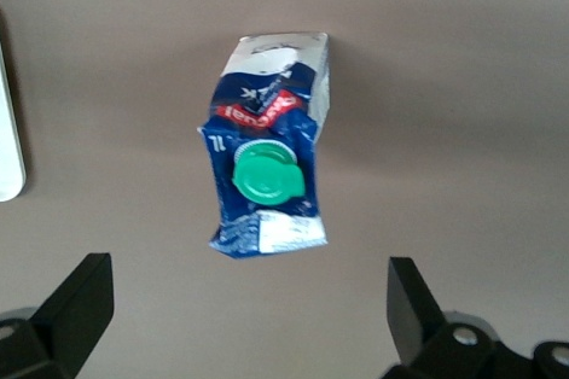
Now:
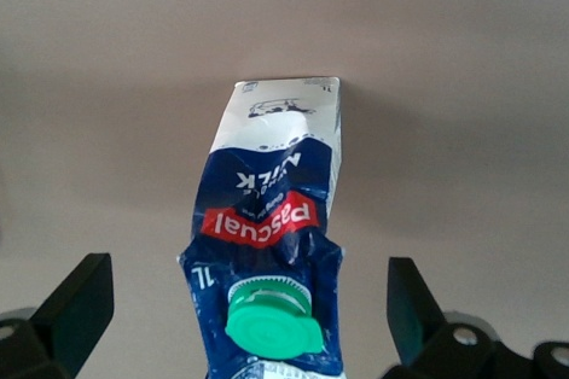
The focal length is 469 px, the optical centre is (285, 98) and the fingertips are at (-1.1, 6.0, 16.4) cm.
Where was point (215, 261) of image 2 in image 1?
[226, 130]
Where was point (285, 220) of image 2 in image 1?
[278, 108]
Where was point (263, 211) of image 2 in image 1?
[262, 108]
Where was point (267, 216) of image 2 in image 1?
[264, 110]
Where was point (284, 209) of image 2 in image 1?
[277, 101]
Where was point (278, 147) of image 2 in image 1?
[274, 72]
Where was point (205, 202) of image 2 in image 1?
[218, 101]
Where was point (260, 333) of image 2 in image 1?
[258, 181]
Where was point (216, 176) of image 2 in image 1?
[226, 89]
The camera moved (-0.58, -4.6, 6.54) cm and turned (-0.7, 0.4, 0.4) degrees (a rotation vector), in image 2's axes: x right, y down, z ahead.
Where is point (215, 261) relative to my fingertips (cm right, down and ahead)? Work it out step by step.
Same point in image 1: (226, 130)
Lens distortion: small
Without the rotation = (226, 130) rotated by (0.7, -0.4, -0.4) degrees = (223, 125)
Shift in y = 125 - 261 = -136 px
Pixels from centre = 125 - 98 = 27 px
Depth = (focal length * move down - pixels from centre * move ahead) / shift = (469 * (-4.6) - 27 * 6.54) / (-136) = (-2157.4 - 176.58) / (-136) = -2333.98 / (-136) = 17.2 cm
Right of the camera = (x - centre x) * depth / focal length = (215 - 285) * 17.2 / 469 = -2.6 cm
Down from the camera = (y - centre y) * depth / focal length = (261 - 98) * 17.2 / 469 = 6.0 cm
Offset = (right, down, depth) - fingertips = (-2.6, 6.0, 17.2) - (-1.1, 6.0, 16.4) = (-1.5, 0.0, 0.8) cm
Is that point where the fingertips would close? maybe
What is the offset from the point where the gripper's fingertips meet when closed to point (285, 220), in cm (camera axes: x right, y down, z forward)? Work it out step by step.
Same point in image 1: (278, 108)
Lens distortion: small
Without the rotation = (278, 108) rotated by (0.7, -0.4, -0.4) degrees = (275, 102)
Shift in y = 102 - 220 = -118 px
Pixels from centre = 102 - 98 = 4 px
Depth = (focal length * move down - pixels from centre * move ahead) / shift = (469 * (-4.6) - 4 * 6.54) / (-118) = (-2157.4 - 26.16) / (-118) = -2183.56 / (-118) = 18.5 cm
Right of the camera = (x - centre x) * depth / focal length = (285 - 285) * 18.5 / 469 = 0.0 cm
Down from the camera = (y - centre y) * depth / focal length = (220 - 98) * 18.5 / 469 = 4.8 cm
Offset = (right, down, depth) - fingertips = (0.0, 4.8, 18.5) - (-1.1, 6.0, 16.4) = (1.1, -1.2, 2.1) cm
Is that point where the fingertips would close? no
